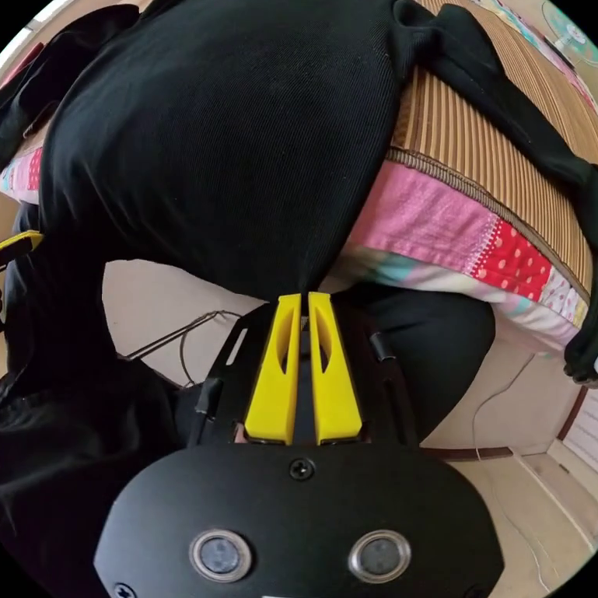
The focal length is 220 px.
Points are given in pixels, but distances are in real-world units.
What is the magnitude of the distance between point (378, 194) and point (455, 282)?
0.383 ft

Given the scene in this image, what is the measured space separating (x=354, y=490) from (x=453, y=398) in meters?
0.221

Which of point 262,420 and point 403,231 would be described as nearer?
point 262,420

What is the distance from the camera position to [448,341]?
0.183 metres

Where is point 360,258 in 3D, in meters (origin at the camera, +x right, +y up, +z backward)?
(0.058, 0.038, -0.197)

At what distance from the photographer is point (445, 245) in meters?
0.163

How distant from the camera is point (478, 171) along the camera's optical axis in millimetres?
138

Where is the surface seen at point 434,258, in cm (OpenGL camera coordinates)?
(12.1, 3.7, -17.1)

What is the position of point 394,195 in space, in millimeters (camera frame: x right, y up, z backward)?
(74, 81, -149)

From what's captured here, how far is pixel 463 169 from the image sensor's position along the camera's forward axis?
0.138 m

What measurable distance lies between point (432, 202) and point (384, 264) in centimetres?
7.2

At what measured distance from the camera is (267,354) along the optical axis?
0.271 ft

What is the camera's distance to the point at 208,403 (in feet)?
0.219

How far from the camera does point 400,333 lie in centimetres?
19.5

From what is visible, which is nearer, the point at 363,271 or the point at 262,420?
the point at 262,420

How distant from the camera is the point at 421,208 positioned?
0.151 m

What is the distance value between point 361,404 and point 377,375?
14mm

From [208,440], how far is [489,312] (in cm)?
27.4

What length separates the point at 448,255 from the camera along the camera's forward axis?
16.8 centimetres

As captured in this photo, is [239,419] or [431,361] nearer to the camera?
[239,419]

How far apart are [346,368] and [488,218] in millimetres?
198
